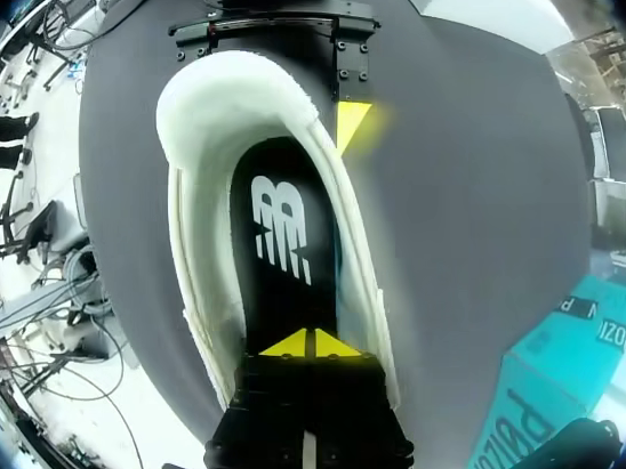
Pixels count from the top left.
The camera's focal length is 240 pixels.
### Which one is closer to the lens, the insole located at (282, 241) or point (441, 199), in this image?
insole located at (282, 241)

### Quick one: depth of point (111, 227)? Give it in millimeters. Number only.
157

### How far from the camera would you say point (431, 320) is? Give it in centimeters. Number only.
18.6

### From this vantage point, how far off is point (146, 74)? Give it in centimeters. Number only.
14.5

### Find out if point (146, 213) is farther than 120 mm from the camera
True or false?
true

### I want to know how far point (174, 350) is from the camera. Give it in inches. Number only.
6.8

